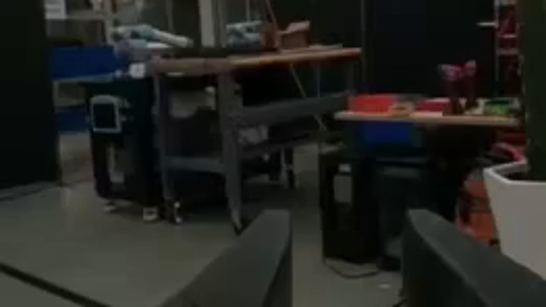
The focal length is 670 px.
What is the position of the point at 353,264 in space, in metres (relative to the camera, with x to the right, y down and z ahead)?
(0.410, 0.555, 3.392)

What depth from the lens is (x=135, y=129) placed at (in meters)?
4.46

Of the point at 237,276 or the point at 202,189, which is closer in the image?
the point at 237,276

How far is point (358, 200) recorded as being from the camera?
11.221 feet

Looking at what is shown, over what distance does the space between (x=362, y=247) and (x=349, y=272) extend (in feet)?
0.57

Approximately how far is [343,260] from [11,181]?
286.6cm

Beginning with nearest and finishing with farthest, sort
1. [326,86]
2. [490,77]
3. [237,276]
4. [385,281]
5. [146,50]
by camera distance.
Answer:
1. [237,276]
2. [385,281]
3. [490,77]
4. [146,50]
5. [326,86]

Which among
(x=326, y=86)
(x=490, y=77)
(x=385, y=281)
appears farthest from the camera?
(x=326, y=86)

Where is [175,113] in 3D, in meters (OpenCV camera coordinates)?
(-0.613, -0.260, 4.285)

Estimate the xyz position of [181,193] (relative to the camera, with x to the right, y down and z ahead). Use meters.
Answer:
(-0.591, 0.260, 4.434)

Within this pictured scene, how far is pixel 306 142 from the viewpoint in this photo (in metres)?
4.74

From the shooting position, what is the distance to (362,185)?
11.159ft

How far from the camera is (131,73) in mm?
4387

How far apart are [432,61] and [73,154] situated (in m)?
3.08

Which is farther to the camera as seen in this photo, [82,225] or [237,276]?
[82,225]

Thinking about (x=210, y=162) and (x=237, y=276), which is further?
(x=210, y=162)

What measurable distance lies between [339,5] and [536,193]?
16.310 feet

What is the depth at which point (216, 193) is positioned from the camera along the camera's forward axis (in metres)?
4.55

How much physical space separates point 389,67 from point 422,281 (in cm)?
522.9

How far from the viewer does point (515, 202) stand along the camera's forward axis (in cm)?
66.6

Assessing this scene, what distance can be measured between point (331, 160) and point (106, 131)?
180.9 cm

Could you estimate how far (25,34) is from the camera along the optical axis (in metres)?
5.16

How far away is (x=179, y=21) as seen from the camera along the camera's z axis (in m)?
5.90
